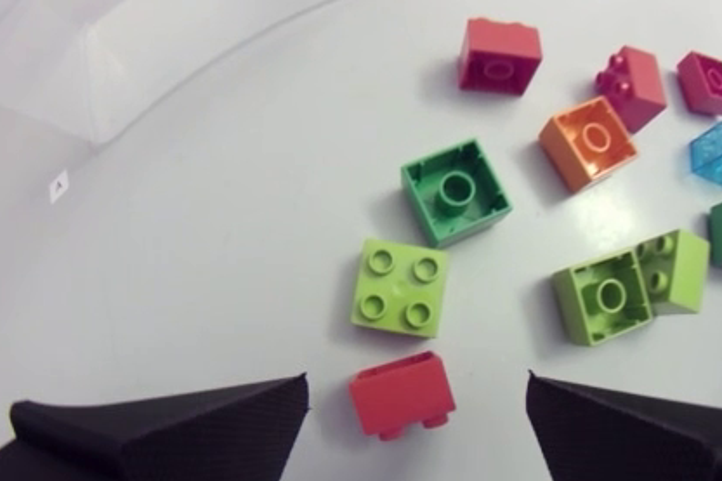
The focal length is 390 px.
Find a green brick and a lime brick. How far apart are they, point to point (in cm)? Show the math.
Green brick: pixel (459, 191), depth ≈ 15.2 cm
Lime brick: pixel (403, 285), depth ≈ 14.0 cm
Difference in the image plane ≈ 4.3 cm
Depth difference = 15.2 − 14.0 = 1.2 cm
Total distance = √(difference in the image plane² + depth difference²) = √(4.3² + 1.2²) = 4.5 cm
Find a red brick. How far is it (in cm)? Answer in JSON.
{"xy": [403, 391], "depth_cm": 12.4}
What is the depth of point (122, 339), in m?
0.152
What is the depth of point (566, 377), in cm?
15.8
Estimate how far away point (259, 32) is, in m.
0.168
